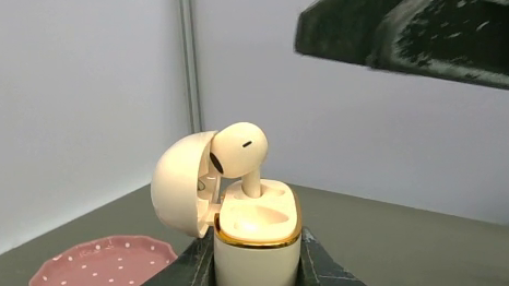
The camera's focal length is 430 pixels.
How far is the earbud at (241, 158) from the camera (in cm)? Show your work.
True span: about 1.5 cm
Edge pixels: (210, 154), (262, 162)
Span in the image = sqrt((262 - 210)^2 + (162 - 154)^2) = 53 px
Distance from the camera = focal length * true span / span in the image = 430 * 1.5 / 53 = 12.2 cm
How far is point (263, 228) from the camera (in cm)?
10.5
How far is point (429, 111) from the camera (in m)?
0.76
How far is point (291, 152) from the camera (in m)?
0.94
